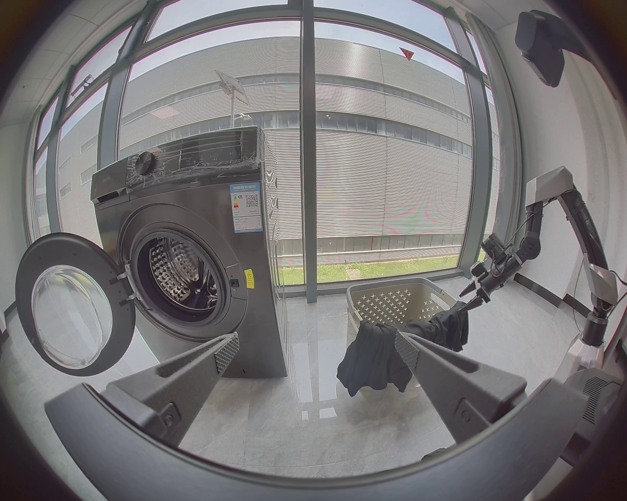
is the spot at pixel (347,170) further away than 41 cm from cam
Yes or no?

yes

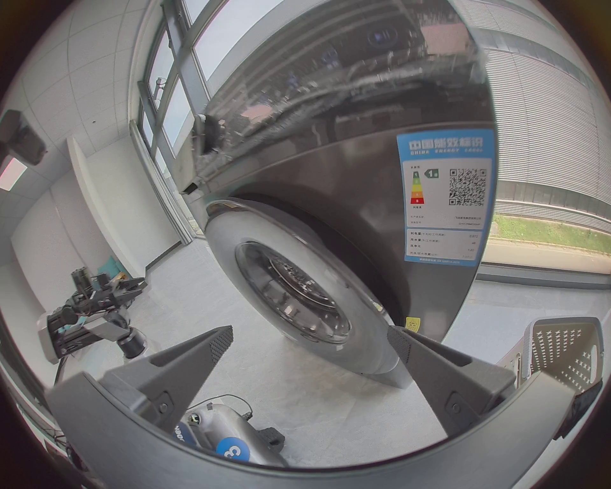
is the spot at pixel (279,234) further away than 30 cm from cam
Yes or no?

no

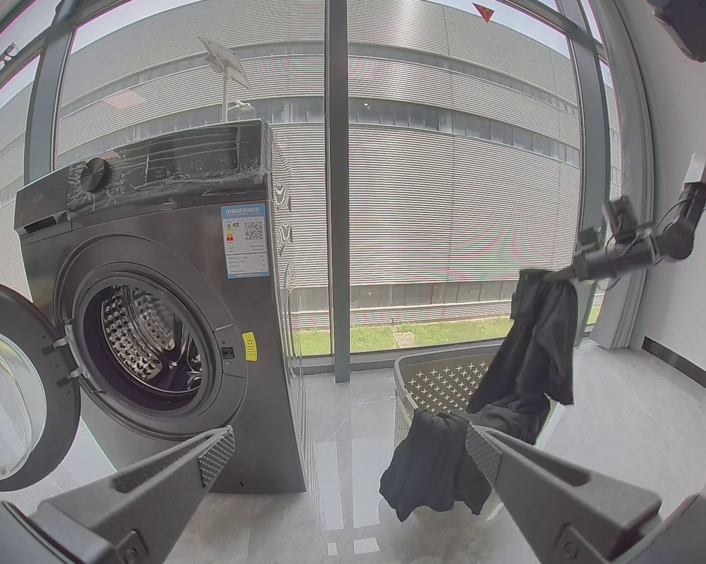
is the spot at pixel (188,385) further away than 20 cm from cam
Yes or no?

yes

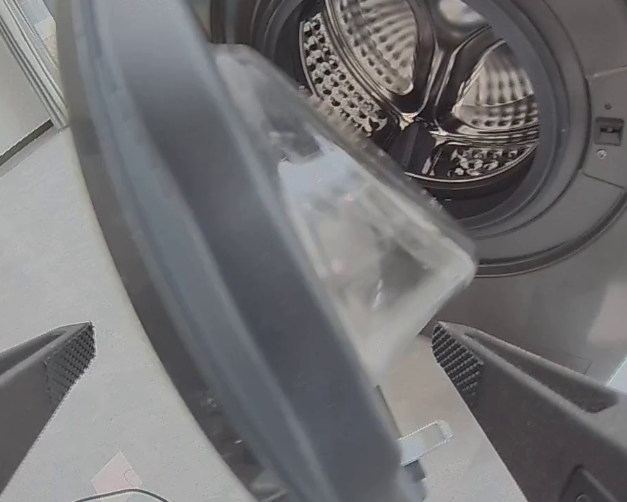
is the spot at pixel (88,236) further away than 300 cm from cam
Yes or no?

no

